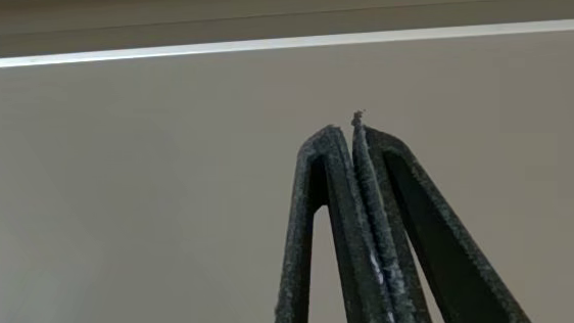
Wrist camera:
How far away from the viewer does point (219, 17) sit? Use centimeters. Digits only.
27.2
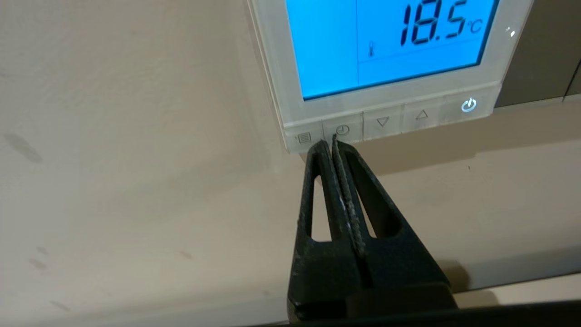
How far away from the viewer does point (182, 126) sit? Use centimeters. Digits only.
14.9
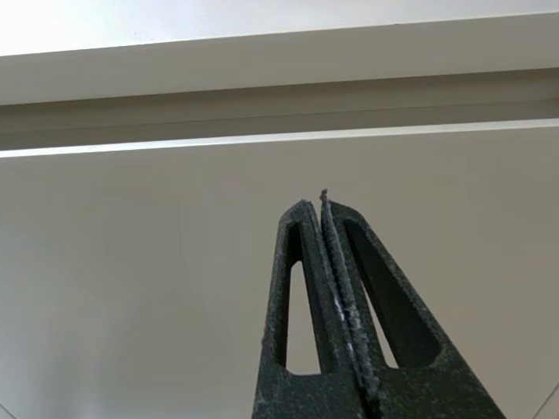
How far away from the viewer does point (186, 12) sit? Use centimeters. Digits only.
24.0
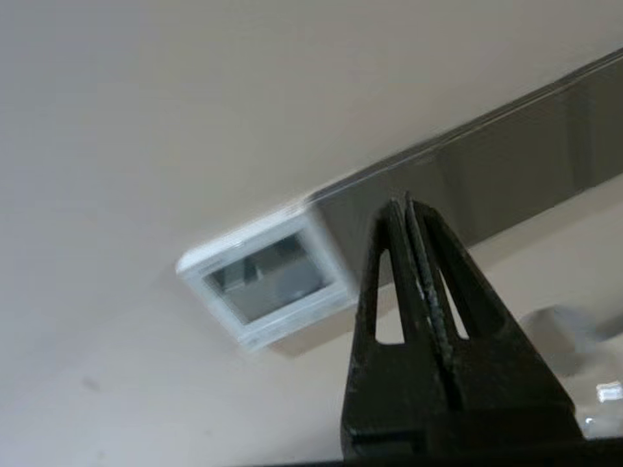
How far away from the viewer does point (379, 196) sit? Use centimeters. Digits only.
26.7
